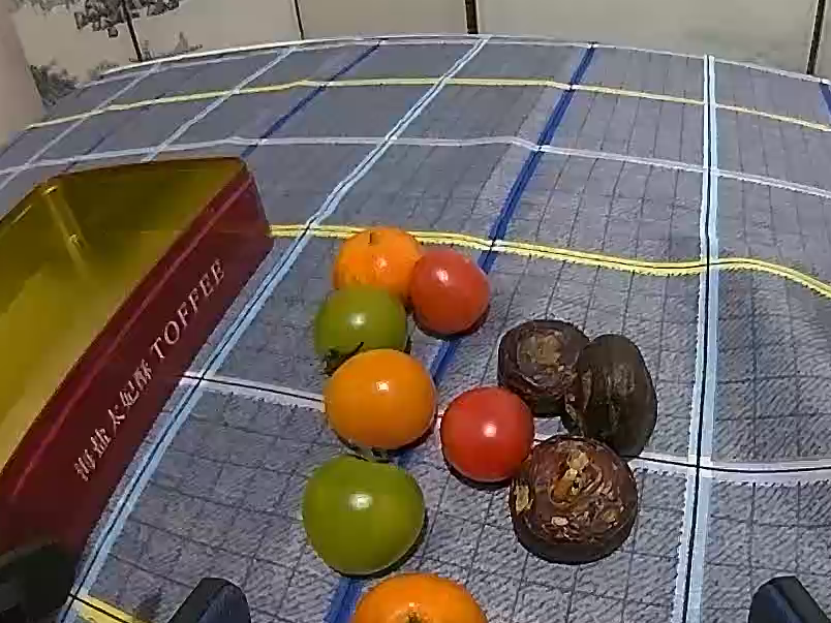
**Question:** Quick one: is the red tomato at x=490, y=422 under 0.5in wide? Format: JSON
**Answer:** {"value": false}

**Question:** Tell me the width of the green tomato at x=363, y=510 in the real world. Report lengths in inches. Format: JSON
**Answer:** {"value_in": 1.4}

